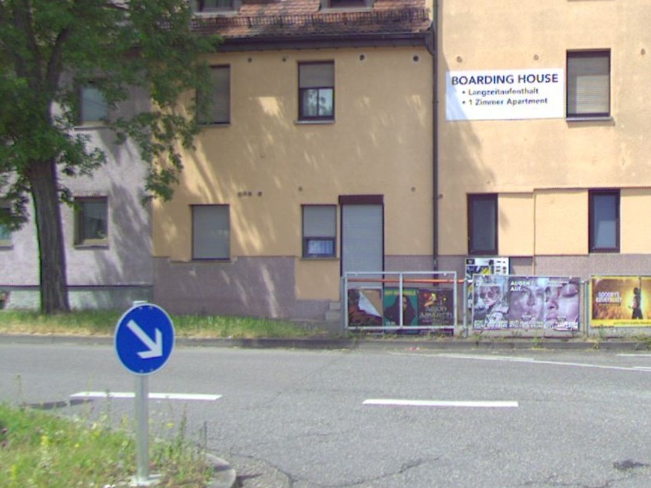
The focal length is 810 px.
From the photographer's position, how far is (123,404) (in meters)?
8.06

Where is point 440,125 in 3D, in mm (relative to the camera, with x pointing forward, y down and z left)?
(17093, -2434, -2479)

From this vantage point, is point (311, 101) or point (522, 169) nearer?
point (522, 169)

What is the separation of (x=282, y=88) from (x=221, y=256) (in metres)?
3.84

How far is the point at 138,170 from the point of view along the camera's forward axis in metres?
19.0

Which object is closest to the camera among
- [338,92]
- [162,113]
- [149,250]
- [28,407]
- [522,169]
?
[28,407]

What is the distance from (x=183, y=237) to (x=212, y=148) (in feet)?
6.67

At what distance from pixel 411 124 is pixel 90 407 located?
35.8ft

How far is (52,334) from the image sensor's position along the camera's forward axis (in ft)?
46.8

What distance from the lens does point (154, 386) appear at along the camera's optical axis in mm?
9130

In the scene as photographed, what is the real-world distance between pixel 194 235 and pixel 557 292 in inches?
347

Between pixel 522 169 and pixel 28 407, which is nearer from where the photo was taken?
pixel 28 407

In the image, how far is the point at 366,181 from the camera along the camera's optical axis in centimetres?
1752

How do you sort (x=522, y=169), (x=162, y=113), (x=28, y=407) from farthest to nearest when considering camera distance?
(x=522, y=169) > (x=162, y=113) > (x=28, y=407)

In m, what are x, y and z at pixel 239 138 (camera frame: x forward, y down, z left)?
(18.36, -2.23, 1.80)

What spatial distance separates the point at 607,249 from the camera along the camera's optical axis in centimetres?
1611

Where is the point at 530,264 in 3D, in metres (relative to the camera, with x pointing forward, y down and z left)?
(16.57, 0.40, -4.32)

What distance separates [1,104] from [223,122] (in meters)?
4.98

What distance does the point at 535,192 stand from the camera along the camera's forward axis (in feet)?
54.3

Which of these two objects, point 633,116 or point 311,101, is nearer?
point 633,116

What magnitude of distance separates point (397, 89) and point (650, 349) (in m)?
7.85

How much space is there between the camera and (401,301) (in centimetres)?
1352

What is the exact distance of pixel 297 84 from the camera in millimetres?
18082
